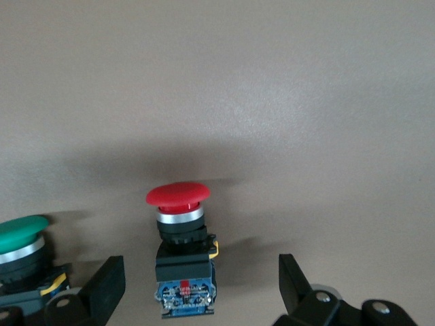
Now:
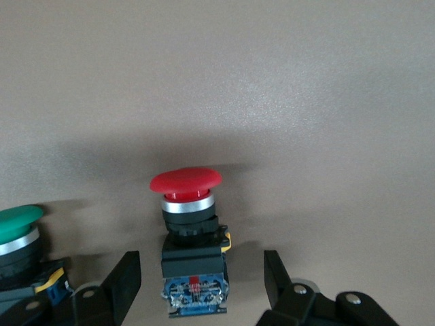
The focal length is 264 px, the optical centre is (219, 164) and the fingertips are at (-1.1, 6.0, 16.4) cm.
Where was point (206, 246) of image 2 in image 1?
[195, 253]
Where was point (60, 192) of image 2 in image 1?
[64, 204]
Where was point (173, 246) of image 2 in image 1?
[166, 253]
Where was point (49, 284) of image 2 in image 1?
[53, 287]
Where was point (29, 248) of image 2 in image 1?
[36, 255]
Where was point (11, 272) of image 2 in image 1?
[19, 276]
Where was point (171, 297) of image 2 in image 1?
[164, 299]
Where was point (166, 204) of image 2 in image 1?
[160, 216]
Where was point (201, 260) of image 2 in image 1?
[191, 266]
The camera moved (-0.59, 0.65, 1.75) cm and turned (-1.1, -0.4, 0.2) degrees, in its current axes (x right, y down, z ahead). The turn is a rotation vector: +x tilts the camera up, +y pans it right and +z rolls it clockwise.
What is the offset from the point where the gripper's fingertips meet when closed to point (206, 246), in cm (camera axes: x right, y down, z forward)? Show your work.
Match in image 1: (195, 253)
Lens distortion: small
Without the rotation = (195, 253) rotated by (1.1, 0.4, -0.2) degrees = (197, 247)
Parallax in x = 197 - 206 = -9 px, too small to triangulate
Estimated depth ≈ 14.4 cm
Right of the camera = (x - centre x) × depth / focal length = (206 - 219) × 14.4 / 264 = -0.7 cm
Down from the camera = (y - centre y) × depth / focal length = (246 - 164) × 14.4 / 264 = 4.5 cm
Offset = (right, down, depth) - fingertips = (-0.7, 4.5, 14.4) - (-1.1, 6.0, 16.4) = (0.4, -1.5, -2.0) cm
Between the fingers? maybe
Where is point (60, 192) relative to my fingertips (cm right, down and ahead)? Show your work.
Match in image 1: (64, 204)
Lens distortion: small
Without the rotation = (64, 204) rotated by (1.1, 0.4, -0.2) degrees = (67, 199)
Parallax in x = 67 - 60 = 7 px, too small to triangulate
Estimated depth ≈ 16.4 cm
Right of the camera = (x - centre x) × depth / focal length = (60 - 219) × 16.4 / 264 = -9.9 cm
Down from the camera = (y - centre y) × depth / focal length = (192 - 164) × 16.4 / 264 = 1.7 cm
Offset = (right, down, depth) - fingertips = (-9.9, 1.7, 16.4) - (-1.1, 6.0, 16.4) = (-8.8, -4.3, 0.0) cm
Between the fingers? no
